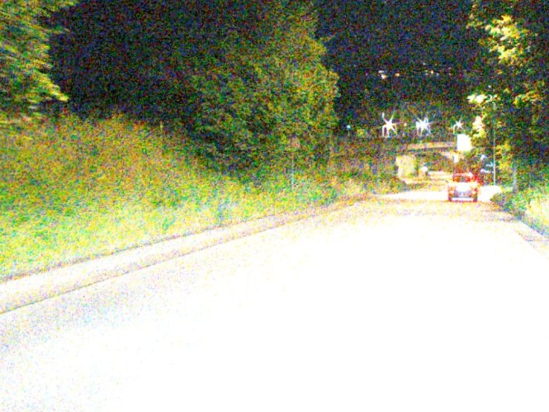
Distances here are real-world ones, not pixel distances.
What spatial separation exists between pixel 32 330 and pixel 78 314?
1320 mm

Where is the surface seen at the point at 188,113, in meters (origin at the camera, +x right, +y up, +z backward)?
(-2.78, 2.89, -44.62)

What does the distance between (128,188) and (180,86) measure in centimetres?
1403

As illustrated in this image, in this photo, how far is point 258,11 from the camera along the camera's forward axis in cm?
4849

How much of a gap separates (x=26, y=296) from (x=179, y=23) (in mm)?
31048

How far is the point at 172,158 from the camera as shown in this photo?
3933 centimetres

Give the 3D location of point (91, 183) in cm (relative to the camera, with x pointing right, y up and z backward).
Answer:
(-365, 44, -2782)

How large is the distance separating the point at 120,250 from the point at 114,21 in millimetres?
53334

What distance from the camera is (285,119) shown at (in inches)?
1802

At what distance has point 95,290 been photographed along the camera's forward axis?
17.3 m

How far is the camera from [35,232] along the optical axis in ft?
61.7

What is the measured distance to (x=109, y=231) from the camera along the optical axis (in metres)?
21.4

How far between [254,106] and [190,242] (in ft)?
57.5

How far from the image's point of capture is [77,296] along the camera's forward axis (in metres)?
16.5

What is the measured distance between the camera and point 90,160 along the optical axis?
1161 inches

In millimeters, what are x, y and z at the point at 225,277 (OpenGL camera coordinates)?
(-670, -966, -19148)

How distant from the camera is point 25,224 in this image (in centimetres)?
2056
